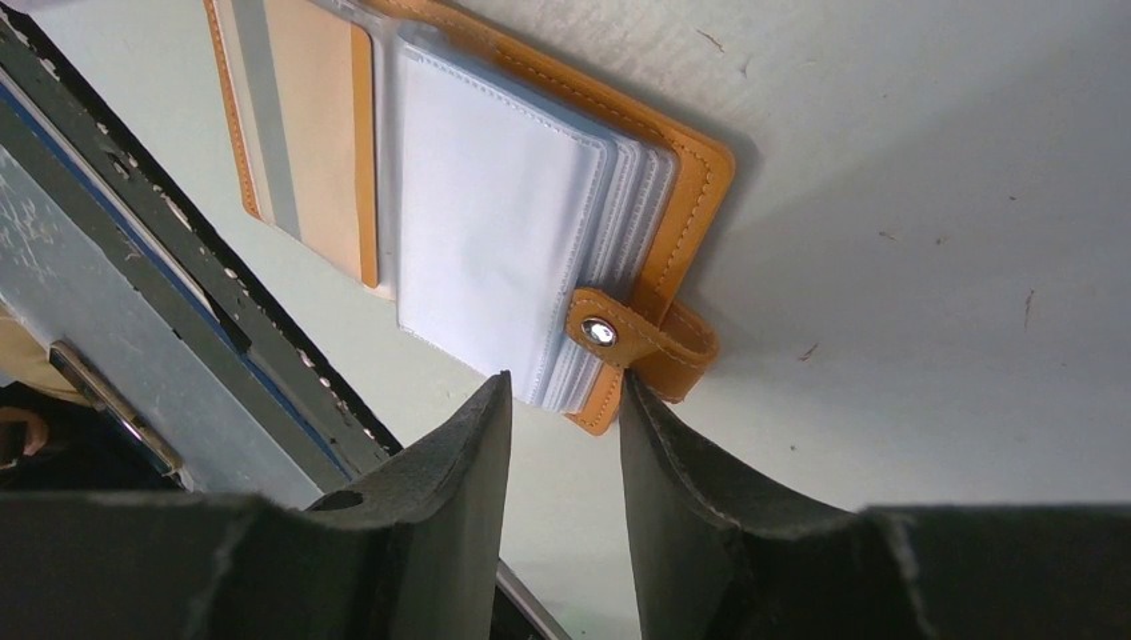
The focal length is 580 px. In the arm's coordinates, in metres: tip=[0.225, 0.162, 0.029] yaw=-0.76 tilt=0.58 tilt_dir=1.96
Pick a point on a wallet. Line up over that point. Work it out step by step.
Wallet: at (508, 196)
Spot straight below the gripper: (584, 361)
Gap right in the image ≈ -0.019 m
Gap up in the image ≈ 0.046 m
Image right, in the arm's axes = (cos(yaw), sin(yaw)) = (cos(-0.76), sin(-0.76)) = (0.725, -0.689)
Image up, in the arm's axes = (-sin(yaw), cos(yaw)) = (0.689, 0.725)
Move = gap right × image right + gap up × image up = -0.019 × (0.725, -0.689) + 0.046 × (0.689, 0.725) = (0.018, 0.046) m
New position = tip + move = (0.225, 0.162) + (0.018, 0.046) = (0.243, 0.208) m
Distance to move = √(0.018² + 0.046²) = 0.049 m
Lined up before moving (within 0.02 m)? 0.049 ≥ 0.02, so no
